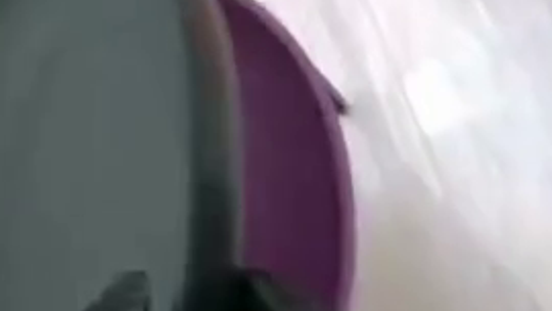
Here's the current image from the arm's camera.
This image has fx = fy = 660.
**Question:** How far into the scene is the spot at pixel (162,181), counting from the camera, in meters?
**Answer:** 0.137 meters

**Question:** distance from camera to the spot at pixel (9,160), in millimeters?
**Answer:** 187 millimeters

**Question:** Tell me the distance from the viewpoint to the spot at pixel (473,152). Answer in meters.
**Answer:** 0.307 meters

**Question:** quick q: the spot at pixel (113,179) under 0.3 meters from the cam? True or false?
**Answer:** true

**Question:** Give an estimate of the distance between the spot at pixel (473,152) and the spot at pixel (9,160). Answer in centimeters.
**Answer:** 20.1 centimeters

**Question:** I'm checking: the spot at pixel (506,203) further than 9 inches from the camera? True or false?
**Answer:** true

